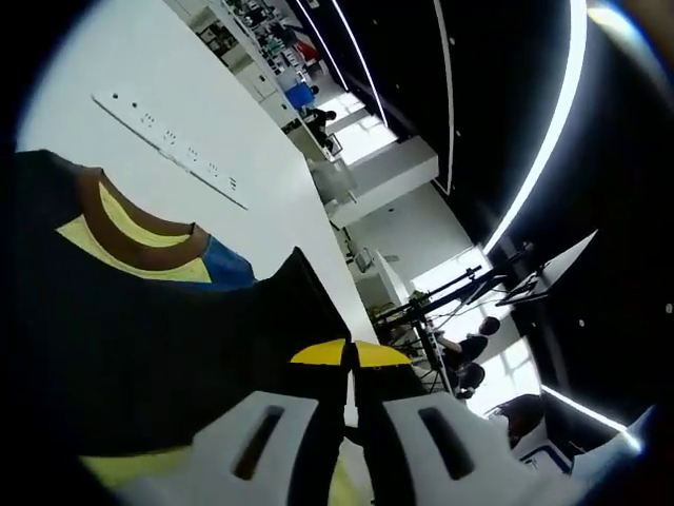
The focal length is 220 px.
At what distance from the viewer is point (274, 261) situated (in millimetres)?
311

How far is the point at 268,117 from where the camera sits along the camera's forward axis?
26.83 inches

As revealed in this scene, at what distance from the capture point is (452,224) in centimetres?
452.9

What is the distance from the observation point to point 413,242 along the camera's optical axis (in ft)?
15.214

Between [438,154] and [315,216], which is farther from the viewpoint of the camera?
[438,154]

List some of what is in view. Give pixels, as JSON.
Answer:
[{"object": "brown-and-yellow collar", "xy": [138, 228]}]

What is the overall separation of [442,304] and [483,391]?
14.772ft

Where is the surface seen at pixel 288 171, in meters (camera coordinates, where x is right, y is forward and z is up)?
(-0.175, 0.606, 0.223)

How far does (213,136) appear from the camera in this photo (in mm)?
283

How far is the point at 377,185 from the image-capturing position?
396.1cm

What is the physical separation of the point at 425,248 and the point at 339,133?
3.629 meters

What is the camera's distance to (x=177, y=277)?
0.135 m

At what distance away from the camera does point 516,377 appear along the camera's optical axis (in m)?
3.111

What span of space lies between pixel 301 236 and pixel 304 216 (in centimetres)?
10.4

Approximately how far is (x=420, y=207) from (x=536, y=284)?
447.7cm

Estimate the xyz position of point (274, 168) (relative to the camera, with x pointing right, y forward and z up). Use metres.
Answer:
(-0.182, 0.504, 0.197)

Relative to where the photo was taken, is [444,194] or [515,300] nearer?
[515,300]
